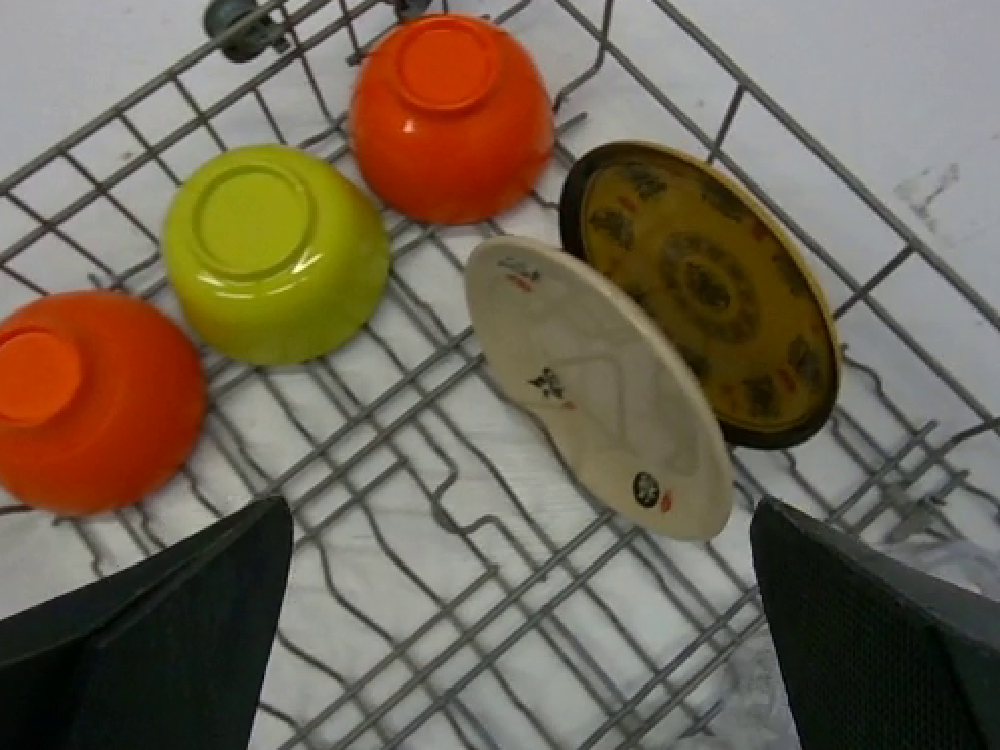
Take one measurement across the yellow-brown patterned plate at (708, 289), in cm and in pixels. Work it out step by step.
Actual span ≈ 14.2 cm
Edge pixels: (595, 147), (828, 421)
Span in pixels = sqrt((828 - 595)^2 + (421 - 147)^2) = 360 px
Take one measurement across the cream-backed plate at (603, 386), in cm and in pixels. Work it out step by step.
Actual span ≈ 14.5 cm
Edge pixels: (479, 243), (722, 526)
Span in pixels = sqrt((722 - 479)^2 + (526 - 243)^2) = 373 px
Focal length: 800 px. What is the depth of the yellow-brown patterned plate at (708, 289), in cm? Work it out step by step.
Distance from the camera = focal length * actual span / span in pixels = 800 * 14.2 / 360 = 31.6 cm
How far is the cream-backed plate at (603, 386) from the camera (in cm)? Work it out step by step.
Distance from the camera = focal length * actual span / span in pixels = 800 * 14.5 / 373 = 31.1 cm
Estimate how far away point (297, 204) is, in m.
0.366
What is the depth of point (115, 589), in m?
0.096
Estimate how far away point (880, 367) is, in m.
0.402
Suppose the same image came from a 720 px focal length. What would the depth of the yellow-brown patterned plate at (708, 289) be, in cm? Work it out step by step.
Distance from the camera = focal length * actual span / span in pixels = 720 * 14.2 / 360 = 28.4 cm
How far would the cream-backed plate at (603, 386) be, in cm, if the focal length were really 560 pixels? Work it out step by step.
Distance from the camera = focal length * actual span / span in pixels = 560 * 14.5 / 373 = 21.8 cm
